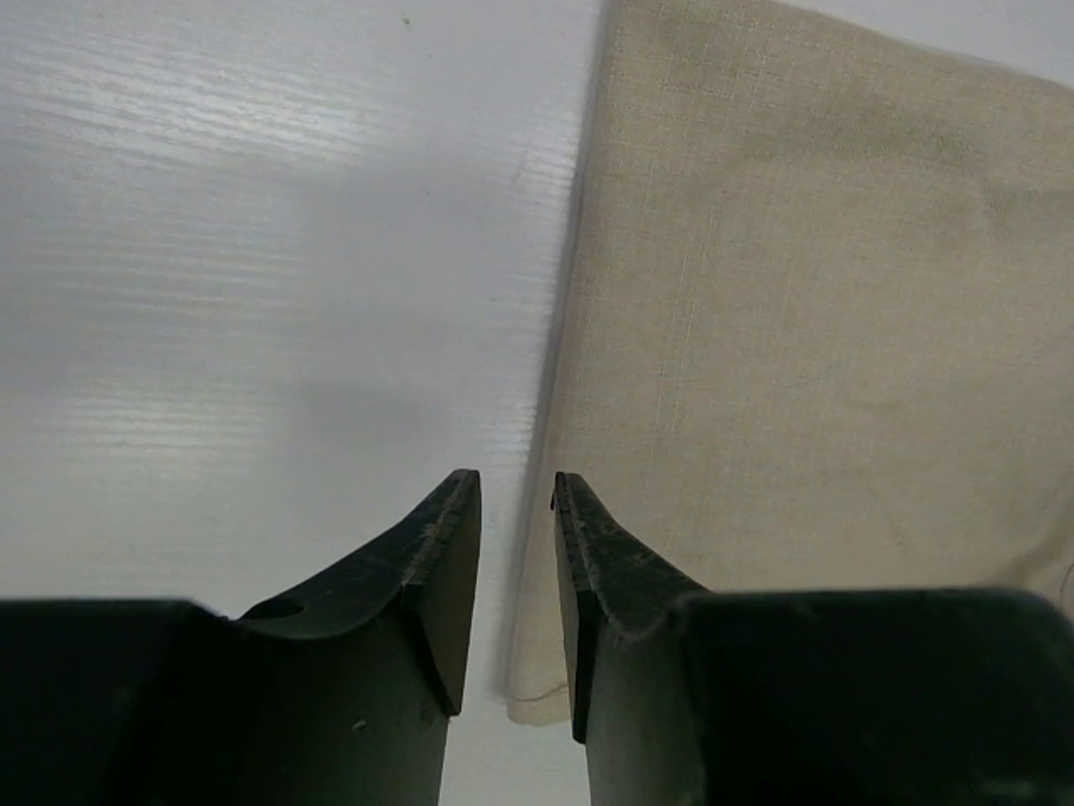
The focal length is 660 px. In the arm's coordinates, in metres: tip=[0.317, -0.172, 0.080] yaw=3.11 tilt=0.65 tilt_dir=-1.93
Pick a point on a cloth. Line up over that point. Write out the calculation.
Cloth: at (814, 393)
Where the gripper would land: (473, 406)
Error right in the image ≈ 0.126 m
Error up in the image ≈ -0.004 m
Image right, in the arm's axes = (cos(yaw), sin(yaw)) = (cos(3.11), sin(3.11)) = (-1.000, 0.032)
Image up, in the arm's axes = (-sin(yaw), cos(yaw)) = (-0.032, -1.000)
Move = error right · image right + error up · image up = 0.126 · (-1.000, 0.032) + (-0.004) · (-0.032, -1.000) = (-0.126, 0.008) m
Target = tip + move = (0.317, -0.172) + (-0.126, 0.008) = (0.191, -0.164) m
Distance to move = √((-0.126)² + 0.008²) = 0.126 m
Lined up already (within 0.02 m)? 0.126 ≥ 0.02, so no
